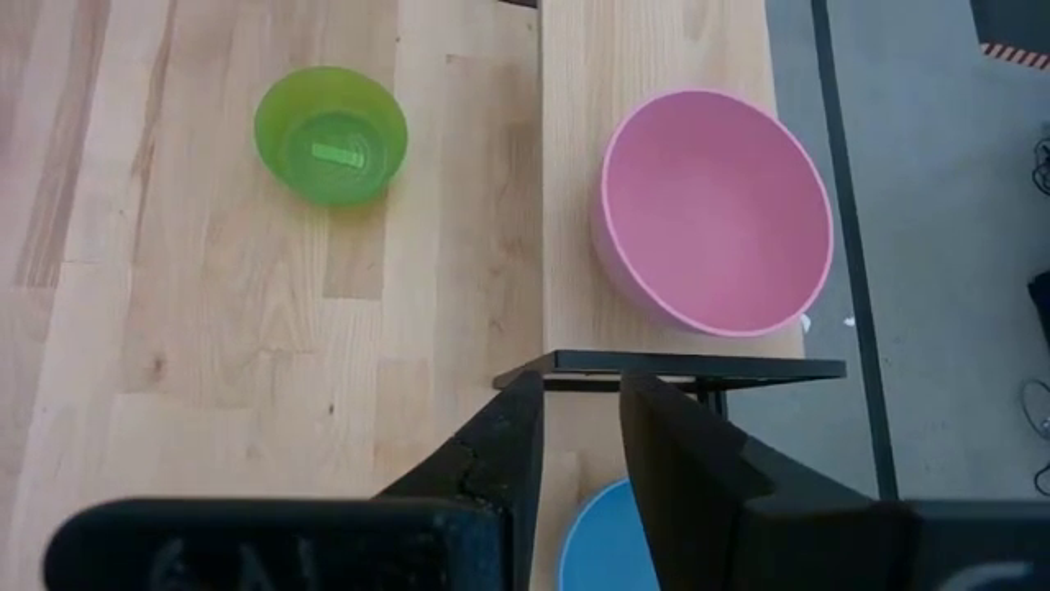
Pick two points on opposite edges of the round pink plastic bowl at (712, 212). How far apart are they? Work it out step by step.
Physical span ≈ 13.9 cm
Opposite edges: (603, 187), (831, 241)
Span in pixels = √((831 − 603)² + (241 − 187)²) = 234 px
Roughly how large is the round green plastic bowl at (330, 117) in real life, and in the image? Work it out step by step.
Physical span ≈ 11.2 cm
Opposite edges: (294, 188), (368, 77)
Span in pixels = √((368 − 294)² + (188 − 77)²) = 133 px
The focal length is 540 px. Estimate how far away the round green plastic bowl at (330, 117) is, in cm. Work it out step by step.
Depth = focal length × physical span / span in pixels = 540 × 11.2 / 133 = 45.5 cm
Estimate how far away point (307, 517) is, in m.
0.04
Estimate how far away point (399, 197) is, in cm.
47.8
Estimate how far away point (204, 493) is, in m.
0.39
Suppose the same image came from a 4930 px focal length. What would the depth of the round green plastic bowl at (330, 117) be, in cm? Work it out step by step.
Depth = focal length × physical span / span in pixels = 4930 × 11.2 / 133 = 415.2 cm
